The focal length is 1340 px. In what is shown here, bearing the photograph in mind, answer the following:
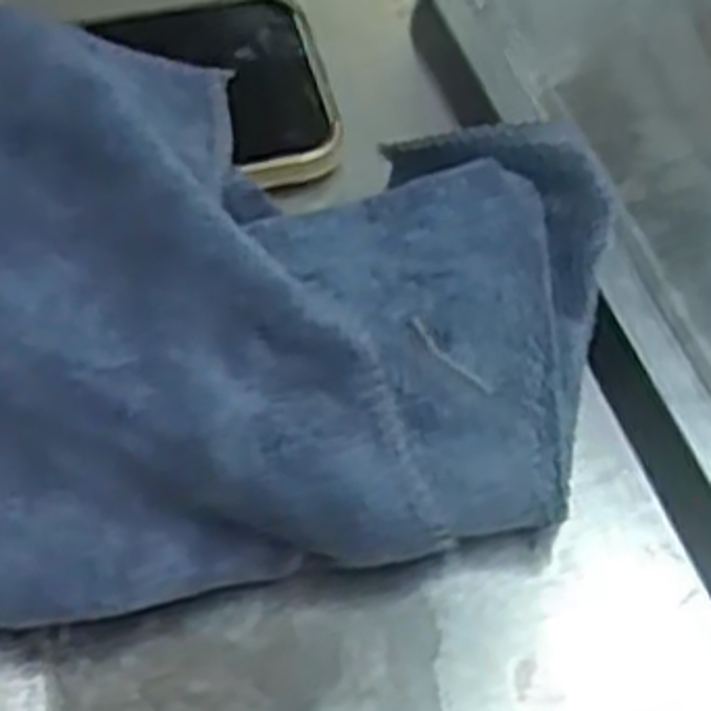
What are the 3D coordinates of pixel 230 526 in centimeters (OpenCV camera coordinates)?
(-2.7, 3.7, 29.8)

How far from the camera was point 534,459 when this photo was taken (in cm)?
30.2

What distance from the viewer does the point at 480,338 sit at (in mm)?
316

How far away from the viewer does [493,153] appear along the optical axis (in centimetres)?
33.6

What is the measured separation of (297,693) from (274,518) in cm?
3.8

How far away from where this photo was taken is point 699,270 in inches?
14.07

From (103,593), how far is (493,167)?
137mm

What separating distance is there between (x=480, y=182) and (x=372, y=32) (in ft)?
0.429

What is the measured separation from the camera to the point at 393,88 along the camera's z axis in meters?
0.435

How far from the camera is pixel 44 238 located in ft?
1.010

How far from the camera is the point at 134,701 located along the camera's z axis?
0.299 metres

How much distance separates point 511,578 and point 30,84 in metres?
0.168

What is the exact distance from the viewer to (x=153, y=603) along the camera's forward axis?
0.300 m

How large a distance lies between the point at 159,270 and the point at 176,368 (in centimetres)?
2.3

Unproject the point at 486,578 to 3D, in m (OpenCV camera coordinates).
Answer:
(0.030, 0.051, 0.312)

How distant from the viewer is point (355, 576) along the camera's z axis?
311 mm

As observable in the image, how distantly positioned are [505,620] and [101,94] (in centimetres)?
15.6

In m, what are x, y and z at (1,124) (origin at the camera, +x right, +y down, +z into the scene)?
(-0.087, -0.057, 0.326)
